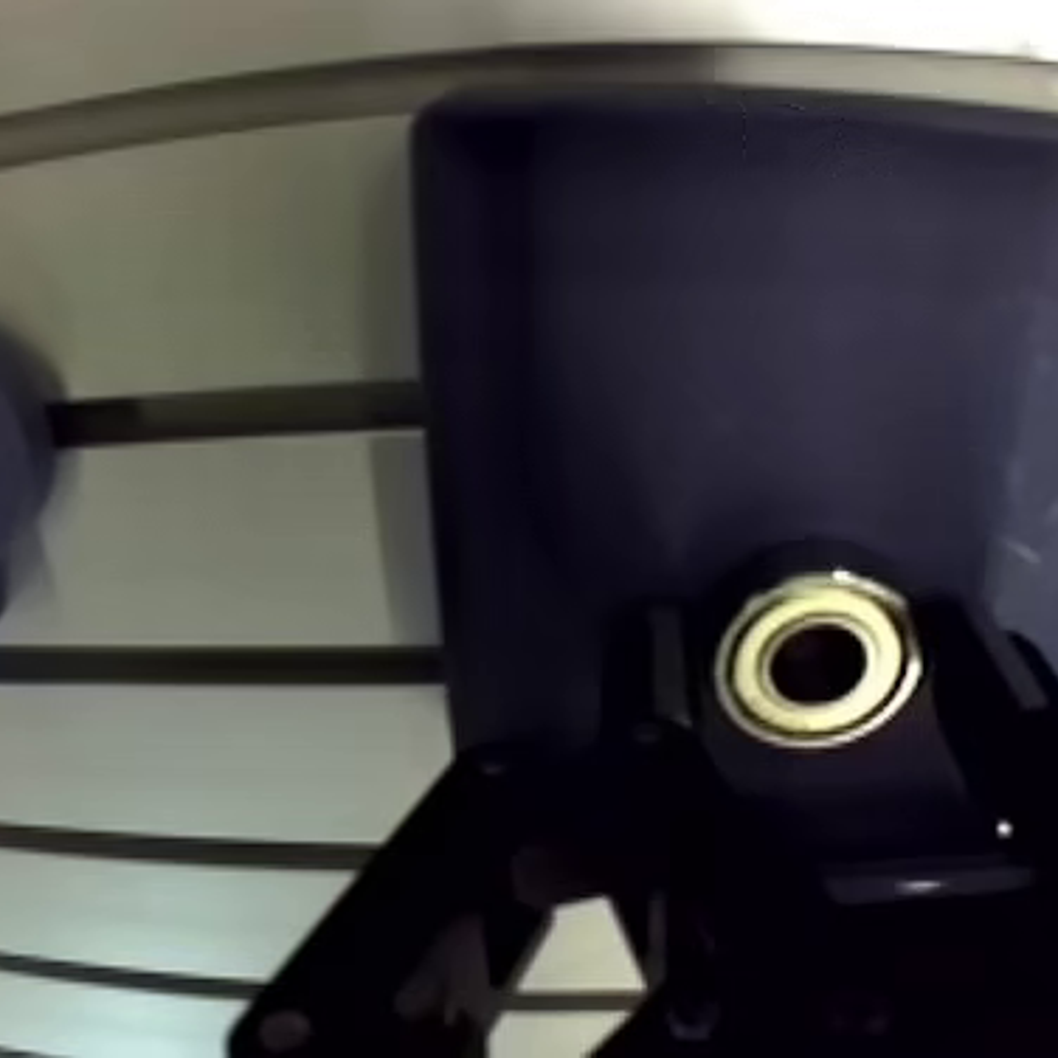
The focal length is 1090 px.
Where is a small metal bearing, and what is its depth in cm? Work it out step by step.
Position in the image: (817, 657)
Opposite edges: (716, 659), (921, 659)
Apparent span = 921 - 716 = 205 px
Actual span ≈ 3.4 cm
Depth = focal length × actual span / apparent span = 1090 × 3.4 / 205 = 18.1 cm
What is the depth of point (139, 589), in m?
0.18
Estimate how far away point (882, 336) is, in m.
0.16
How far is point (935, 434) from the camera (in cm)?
16.4
